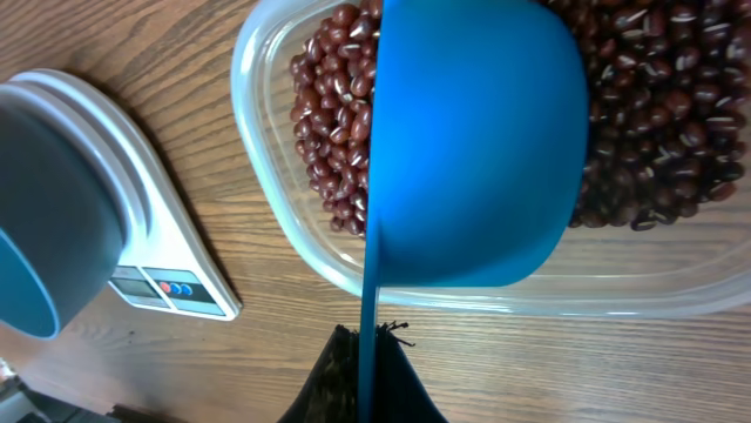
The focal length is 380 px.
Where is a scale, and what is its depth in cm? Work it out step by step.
Position in the image: (168, 280)
Edge pixels: (43, 69), (190, 315)
Size in pixels = sqrt((190 - 43)**2 + (315 - 69)**2) = 287 px
Actual size ~ 21.9 cm
Distance from the camera = focal length * actual size / size in pixels = 380 * 21.9 / 287 = 29.0 cm
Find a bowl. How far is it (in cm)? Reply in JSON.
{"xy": [665, 272], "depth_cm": 17.6}
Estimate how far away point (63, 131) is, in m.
0.23
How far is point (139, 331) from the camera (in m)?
0.45
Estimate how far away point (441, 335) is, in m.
0.26
